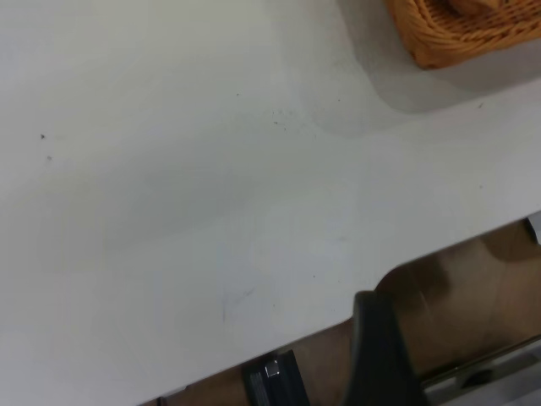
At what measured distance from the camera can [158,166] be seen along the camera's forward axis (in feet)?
1.342

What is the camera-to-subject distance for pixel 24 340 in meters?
0.359

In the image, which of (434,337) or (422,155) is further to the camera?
(434,337)

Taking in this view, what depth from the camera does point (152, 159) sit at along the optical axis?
411 millimetres

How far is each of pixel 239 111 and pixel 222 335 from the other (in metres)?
0.183

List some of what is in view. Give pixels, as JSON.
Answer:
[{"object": "basket", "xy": [473, 34]}, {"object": "black bracket", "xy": [275, 381]}]

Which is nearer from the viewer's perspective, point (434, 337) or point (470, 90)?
point (470, 90)

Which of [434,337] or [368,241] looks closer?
[368,241]

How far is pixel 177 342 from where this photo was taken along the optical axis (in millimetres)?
363

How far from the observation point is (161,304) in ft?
1.222

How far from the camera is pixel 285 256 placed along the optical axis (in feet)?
1.280

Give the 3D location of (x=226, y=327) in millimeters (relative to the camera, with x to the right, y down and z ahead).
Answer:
(-35, 85, 369)

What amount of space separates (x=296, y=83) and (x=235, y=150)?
0.082m

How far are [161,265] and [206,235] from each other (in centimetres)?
4.0

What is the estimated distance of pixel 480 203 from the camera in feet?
1.367

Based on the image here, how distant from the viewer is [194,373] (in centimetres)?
35.6

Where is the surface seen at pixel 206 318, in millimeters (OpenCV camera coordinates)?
(-50, 78, 370)

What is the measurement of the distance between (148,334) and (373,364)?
0.298m
